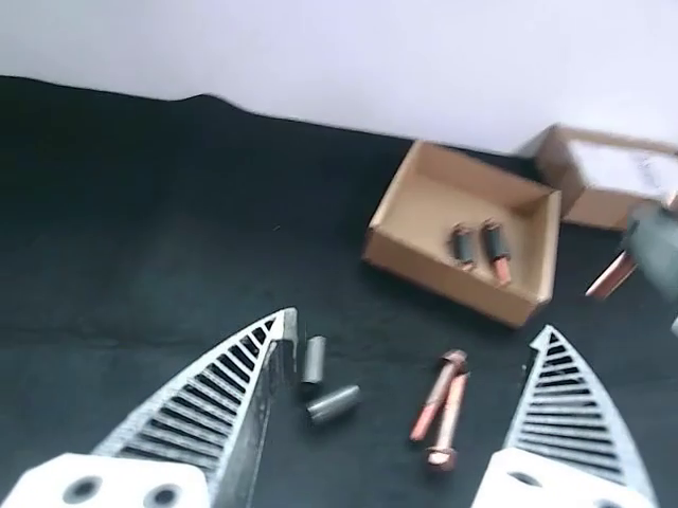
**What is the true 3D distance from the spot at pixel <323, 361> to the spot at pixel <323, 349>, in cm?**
1.0 centimetres.

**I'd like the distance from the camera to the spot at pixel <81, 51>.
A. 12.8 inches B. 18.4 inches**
B

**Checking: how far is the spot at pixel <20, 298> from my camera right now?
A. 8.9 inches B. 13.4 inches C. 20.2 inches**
B

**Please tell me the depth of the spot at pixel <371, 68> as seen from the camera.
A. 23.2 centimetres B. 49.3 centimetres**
B

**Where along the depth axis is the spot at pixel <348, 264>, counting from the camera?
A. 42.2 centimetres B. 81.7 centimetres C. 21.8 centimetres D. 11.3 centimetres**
A

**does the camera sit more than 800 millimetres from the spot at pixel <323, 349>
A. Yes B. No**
B

